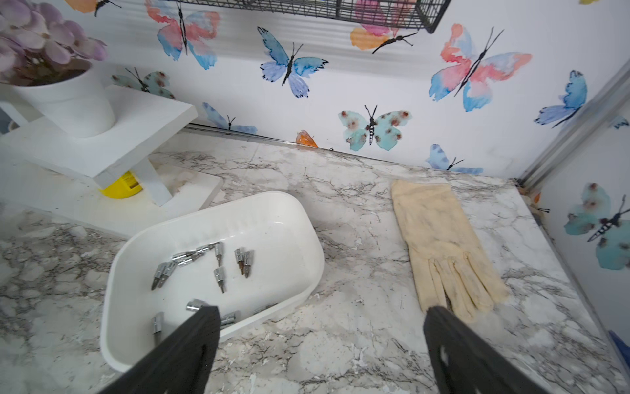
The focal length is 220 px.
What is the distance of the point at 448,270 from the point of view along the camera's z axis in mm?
340

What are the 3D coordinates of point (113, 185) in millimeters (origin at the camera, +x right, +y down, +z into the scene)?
(-327, -15, 355)

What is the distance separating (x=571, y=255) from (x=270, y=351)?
563 mm

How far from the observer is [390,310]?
0.31m

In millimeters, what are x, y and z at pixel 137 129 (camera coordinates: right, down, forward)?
(-219, -75, 269)

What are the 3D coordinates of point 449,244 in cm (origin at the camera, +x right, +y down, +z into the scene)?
(22.1, 7.7, 36.8)

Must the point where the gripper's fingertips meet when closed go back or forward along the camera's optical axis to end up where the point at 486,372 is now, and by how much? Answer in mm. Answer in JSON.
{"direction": "back", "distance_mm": 31}

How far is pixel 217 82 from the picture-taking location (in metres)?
0.49

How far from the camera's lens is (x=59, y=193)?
1.248 feet

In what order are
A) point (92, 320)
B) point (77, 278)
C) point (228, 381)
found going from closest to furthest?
1. point (228, 381)
2. point (92, 320)
3. point (77, 278)

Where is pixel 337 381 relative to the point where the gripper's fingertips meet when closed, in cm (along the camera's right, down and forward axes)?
(2.4, 15.3, 16.4)

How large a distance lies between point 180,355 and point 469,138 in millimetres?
562

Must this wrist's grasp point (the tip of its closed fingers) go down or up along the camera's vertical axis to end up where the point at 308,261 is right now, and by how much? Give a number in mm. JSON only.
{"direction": "down", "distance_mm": 45}

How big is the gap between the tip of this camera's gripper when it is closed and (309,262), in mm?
249

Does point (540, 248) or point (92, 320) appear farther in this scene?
point (540, 248)

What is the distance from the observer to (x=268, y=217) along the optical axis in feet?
1.24

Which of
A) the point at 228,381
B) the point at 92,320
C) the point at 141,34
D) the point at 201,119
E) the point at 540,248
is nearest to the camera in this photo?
the point at 228,381

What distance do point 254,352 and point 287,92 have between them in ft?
1.45

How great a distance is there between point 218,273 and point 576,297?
21.33 inches

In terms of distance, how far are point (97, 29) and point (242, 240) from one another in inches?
19.92

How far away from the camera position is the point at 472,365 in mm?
71

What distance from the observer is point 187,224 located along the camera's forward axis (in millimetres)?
323

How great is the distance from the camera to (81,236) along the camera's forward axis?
0.35 metres

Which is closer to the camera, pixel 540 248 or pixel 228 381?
pixel 228 381

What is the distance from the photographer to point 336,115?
1.611ft

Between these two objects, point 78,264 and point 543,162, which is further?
point 543,162

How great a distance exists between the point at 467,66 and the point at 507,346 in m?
0.41
